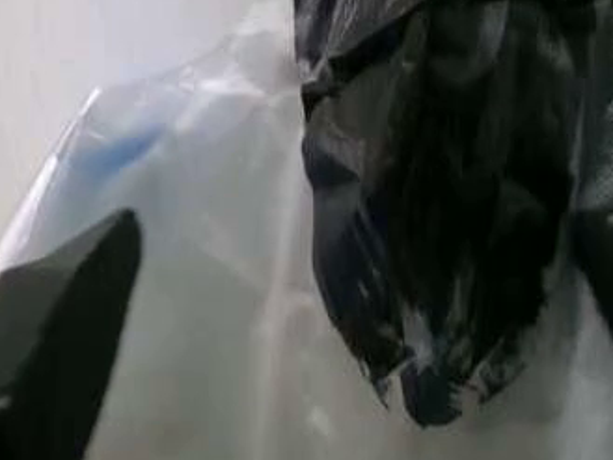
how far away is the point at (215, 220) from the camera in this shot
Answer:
152 millimetres
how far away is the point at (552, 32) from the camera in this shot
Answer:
104 millimetres
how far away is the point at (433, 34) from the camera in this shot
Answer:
106 millimetres
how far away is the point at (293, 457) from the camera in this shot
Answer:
148 millimetres
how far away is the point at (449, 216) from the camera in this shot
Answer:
111 millimetres
